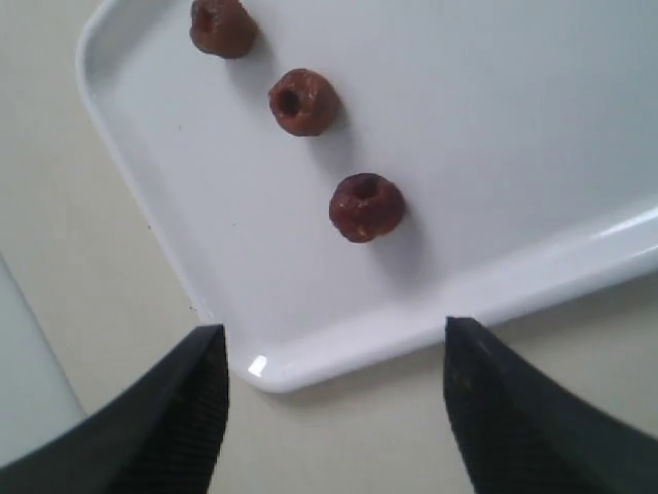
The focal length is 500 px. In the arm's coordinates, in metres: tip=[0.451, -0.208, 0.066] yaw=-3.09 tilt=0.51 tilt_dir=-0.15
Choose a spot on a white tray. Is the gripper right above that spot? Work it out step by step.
White tray: at (535, 124)
Spot straight below the gripper: (438, 259)
Offset right in the image ≈ 0.028 m
Offset up in the image ≈ 0.051 m
Image right, in the arm's axes = (cos(yaw), sin(yaw)) = (cos(-3.09), sin(-3.09)) = (-0.999, -0.052)
Image up, in the arm's axes = (-sin(yaw), cos(yaw)) = (0.052, -0.999)
Move = offset right * image right + offset up * image up = 0.028 * (-0.999, -0.052) + 0.051 * (0.052, -0.999) = (-0.025, -0.052) m
Target = tip + move = (0.451, -0.208) + (-0.025, -0.052) = (0.426, -0.260) m
Length of the move = sqrt((-0.025)^2 + (-0.052)^2) = 0.058 m
Lined up (within 0.02 m)? 0.058 >= 0.02, so no
